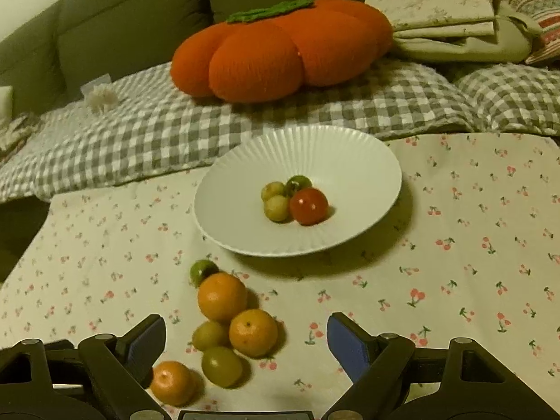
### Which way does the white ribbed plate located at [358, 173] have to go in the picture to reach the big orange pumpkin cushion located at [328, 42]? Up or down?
up

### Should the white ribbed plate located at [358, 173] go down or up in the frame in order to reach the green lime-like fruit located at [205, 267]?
down

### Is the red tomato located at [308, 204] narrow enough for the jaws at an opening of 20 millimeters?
no

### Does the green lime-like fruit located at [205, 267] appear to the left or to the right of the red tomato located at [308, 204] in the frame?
left

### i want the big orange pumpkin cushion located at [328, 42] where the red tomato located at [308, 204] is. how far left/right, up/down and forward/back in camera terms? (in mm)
left by 45 millimeters, down by 212 millimeters, back by 55 millimeters

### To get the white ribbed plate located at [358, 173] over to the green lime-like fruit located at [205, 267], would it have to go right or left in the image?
left

